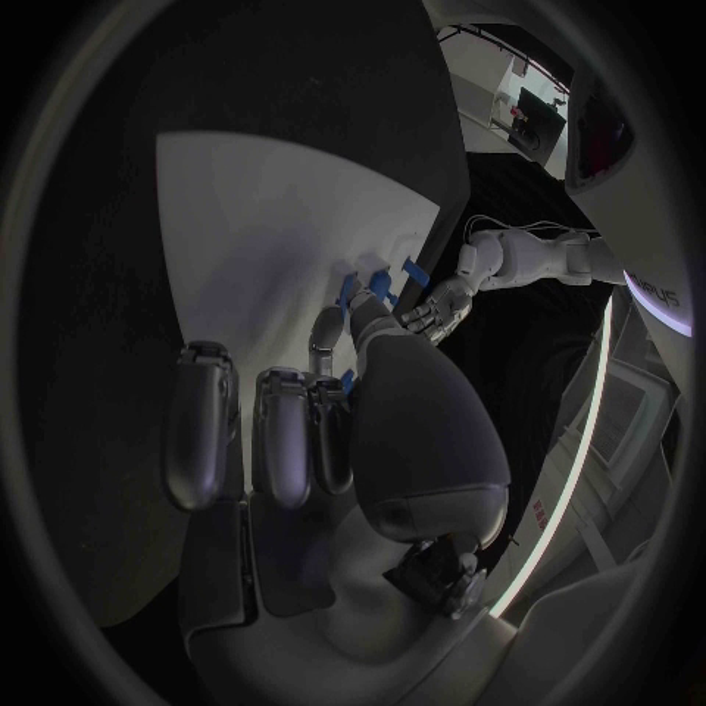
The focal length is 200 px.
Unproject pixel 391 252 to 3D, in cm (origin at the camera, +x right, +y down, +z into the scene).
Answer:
(6.0, -10.9, 25.3)

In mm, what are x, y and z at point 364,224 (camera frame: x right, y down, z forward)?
(15, -92, 165)

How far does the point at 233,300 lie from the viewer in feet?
0.326

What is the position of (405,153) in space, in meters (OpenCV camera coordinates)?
(0.055, -0.153, 0.150)

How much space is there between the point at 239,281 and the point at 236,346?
0.130 ft

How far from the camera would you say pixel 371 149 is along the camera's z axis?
0.116 meters

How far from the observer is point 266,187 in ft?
0.257

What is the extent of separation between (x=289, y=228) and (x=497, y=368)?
3.815 ft

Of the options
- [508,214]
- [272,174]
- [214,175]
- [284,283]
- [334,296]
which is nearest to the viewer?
[214,175]

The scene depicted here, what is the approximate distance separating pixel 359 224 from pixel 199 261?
0.426 ft

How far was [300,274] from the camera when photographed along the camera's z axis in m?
0.136

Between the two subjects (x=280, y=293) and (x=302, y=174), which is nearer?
(x=302, y=174)

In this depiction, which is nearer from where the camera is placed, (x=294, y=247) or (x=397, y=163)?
(x=294, y=247)

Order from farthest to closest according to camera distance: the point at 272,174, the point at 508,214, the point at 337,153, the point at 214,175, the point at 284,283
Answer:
the point at 508,214
the point at 284,283
the point at 337,153
the point at 272,174
the point at 214,175

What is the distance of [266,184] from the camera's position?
0.077 meters

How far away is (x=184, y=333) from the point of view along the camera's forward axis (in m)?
0.082

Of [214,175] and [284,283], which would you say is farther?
[284,283]

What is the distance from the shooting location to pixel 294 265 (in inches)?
4.95

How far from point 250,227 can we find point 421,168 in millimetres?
213

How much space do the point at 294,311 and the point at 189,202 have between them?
0.343ft

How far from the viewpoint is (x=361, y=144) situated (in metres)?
0.106

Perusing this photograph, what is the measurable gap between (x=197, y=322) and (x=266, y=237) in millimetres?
52

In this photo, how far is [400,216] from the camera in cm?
21.6
